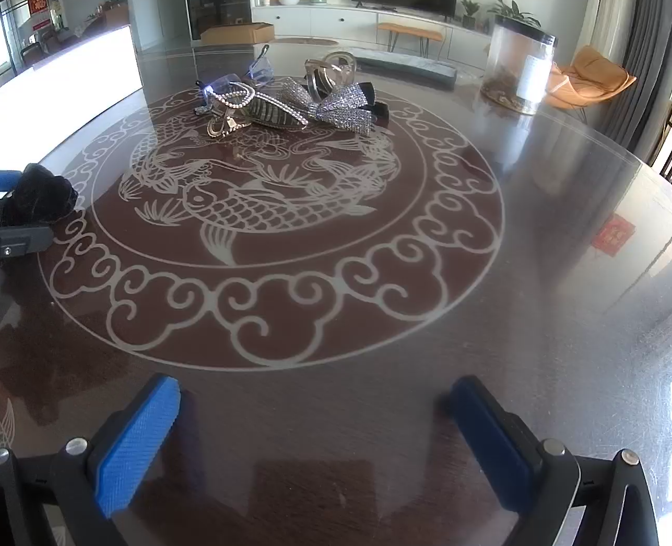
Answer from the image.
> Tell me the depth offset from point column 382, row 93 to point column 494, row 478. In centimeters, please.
approx. -23.1 cm
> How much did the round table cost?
The photo can't show that.
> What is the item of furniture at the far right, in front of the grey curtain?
A chair
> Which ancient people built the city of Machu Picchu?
Machu Picchu was built by the Inca.
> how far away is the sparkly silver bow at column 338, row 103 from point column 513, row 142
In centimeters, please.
approx. 17.4 cm
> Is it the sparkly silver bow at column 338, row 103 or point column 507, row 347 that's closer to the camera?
point column 507, row 347
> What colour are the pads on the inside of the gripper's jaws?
The pads on the gripper's jaws are blue.
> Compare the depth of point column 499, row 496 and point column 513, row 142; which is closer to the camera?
point column 499, row 496
